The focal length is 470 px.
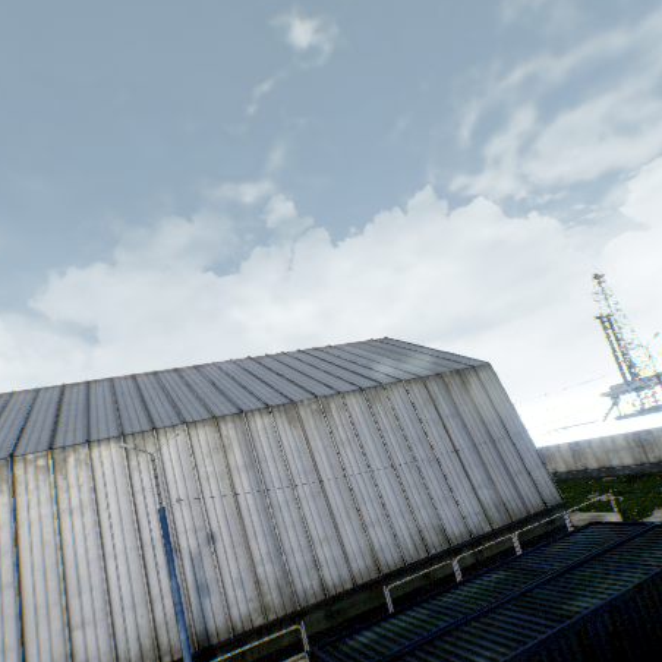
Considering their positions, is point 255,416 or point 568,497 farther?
point 568,497

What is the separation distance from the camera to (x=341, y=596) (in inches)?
816

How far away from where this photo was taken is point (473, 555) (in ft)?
78.5

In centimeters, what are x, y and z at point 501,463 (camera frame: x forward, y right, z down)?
(2757, 1028, 814)

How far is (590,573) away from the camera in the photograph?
1286 cm

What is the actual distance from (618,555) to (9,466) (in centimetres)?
2313

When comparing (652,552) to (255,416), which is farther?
(255,416)

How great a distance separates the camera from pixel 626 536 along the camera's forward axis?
14952mm

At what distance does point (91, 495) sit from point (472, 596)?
16.0 metres

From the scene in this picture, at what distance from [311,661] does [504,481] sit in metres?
18.1

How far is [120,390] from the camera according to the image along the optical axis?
1171 inches

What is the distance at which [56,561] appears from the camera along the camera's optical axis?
18.3 metres

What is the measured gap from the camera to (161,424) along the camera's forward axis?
23085 millimetres

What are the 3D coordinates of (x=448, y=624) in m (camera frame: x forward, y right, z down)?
(11.70, 3.08, 7.71)

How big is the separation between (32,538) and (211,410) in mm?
9351

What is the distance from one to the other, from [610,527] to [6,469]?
951 inches

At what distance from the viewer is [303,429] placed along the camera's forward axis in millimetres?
24675

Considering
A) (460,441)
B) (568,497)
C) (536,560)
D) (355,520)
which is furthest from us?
(568,497)

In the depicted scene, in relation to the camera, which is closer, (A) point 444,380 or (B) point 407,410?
(B) point 407,410

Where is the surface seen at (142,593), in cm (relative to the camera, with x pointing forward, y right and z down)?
(1851, -764, 1082)

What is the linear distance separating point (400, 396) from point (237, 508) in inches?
458

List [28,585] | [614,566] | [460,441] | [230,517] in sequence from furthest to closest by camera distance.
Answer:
[460,441] > [230,517] > [28,585] > [614,566]

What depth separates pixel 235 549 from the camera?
20474 millimetres
